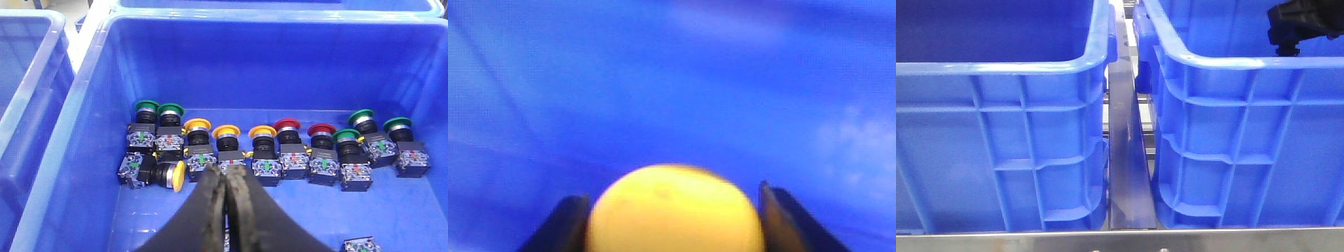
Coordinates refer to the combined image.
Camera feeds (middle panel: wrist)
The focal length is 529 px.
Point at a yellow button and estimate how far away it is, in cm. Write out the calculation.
Location: (676, 247)
Edge pixels: (585, 250), (764, 250)
Apparent size = 764 - 585 = 179 px
True size ≈ 3.1 cm
Depth = focal length × true size / apparent size = 529 × 3.1 / 179 = 9.2 cm
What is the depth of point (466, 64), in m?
0.153
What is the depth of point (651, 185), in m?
0.094
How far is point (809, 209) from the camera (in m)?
0.184
